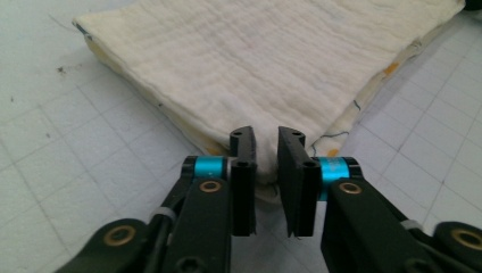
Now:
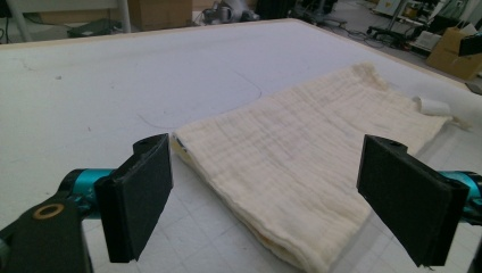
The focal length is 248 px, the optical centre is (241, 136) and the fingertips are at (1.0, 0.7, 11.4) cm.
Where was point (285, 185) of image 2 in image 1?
[236, 81]
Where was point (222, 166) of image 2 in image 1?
[148, 55]
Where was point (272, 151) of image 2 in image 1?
[222, 39]
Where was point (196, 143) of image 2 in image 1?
[107, 27]
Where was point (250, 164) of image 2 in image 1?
[190, 54]
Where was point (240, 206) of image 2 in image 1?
[173, 99]
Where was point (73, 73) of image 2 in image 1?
out of view
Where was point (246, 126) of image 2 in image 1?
[186, 6]
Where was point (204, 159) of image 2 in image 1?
[118, 45]
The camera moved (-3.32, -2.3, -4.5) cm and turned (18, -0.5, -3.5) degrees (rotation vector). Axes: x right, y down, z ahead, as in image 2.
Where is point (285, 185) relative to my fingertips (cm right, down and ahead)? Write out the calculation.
In image 1: (236, 81)
Lens distortion: small
With the camera's turn undone = (236, 81) rotated by (-18, 0.5, 3.5) degrees = (239, 160)
Disparity in x = 239 - 285 = -46 px
Pixels from centre = 239 - 241 = -2 px
Depth = (focal length * move right - pixels from centre * move ahead) / disparity = (248 * (-3.32) - (-2) * (-4.5)) / (-46) = (-823.36 - 9) / (-46) = -832.36 / (-46) = 18.1 cm
Right of the camera = (x - centre x) * depth / focal length = (285 - 241) * 18.1 / 248 = 3.2 cm
Down from the camera = (y - centre y) * depth / focal length = (185 - 136) * 18.1 / 248 = 3.6 cm
Offset = (right, down, depth) - fingertips = (3.2, 3.6, 18.1) - (1.0, 0.7, 11.4) = (2.2, 2.9, 6.7) cm
Between the fingers? no
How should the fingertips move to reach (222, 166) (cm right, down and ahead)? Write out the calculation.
In image 1: (148, 55)
Lens distortion: small
With the camera's turn undone = (148, 55) rotated by (-18, 0.5, 3.5) degrees = (158, 131)
Disparity in x = 158 - 222 = -64 px
Pixels from centre = 158 - 241 = -83 px
Depth = (focal length * move right - pixels from centre * move ahead) / disparity = (248 * (-3.32) - (-83) * (-4.5)) / (-64) = (-823.36 - 373.5) / (-64) = -1196.86 / (-64) = 18.7 cm
Right of the camera = (x - centre x) * depth / focal length = (222 - 241) * 18.7 / 248 = -1.4 cm
Down from the camera = (y - centre y) * depth / focal length = (166 - 136) * 18.7 / 248 = 2.3 cm
Offset = (right, down, depth) - fingertips = (-1.4, 2.3, 18.7) - (1.0, 0.7, 11.4) = (-2.4, 1.6, 7.3) cm
Between the fingers? no
